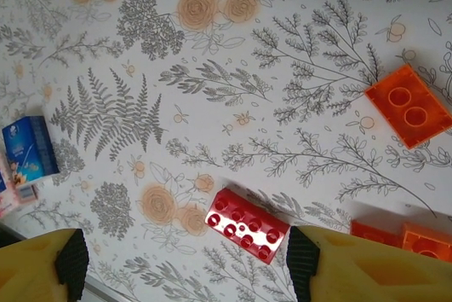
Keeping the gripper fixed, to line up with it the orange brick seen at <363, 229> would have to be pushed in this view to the left.
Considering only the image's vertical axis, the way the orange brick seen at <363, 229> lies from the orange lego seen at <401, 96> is down.
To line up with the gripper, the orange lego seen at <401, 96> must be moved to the left in this image.
